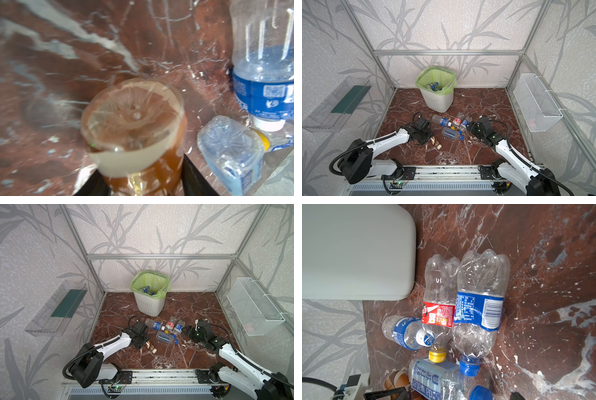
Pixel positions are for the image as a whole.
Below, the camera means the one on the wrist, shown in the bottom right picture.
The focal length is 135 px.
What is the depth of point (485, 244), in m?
0.204
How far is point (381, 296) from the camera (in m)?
0.299
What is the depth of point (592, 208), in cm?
12.6
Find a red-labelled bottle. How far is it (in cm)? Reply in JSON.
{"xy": [439, 313], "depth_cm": 20.1}
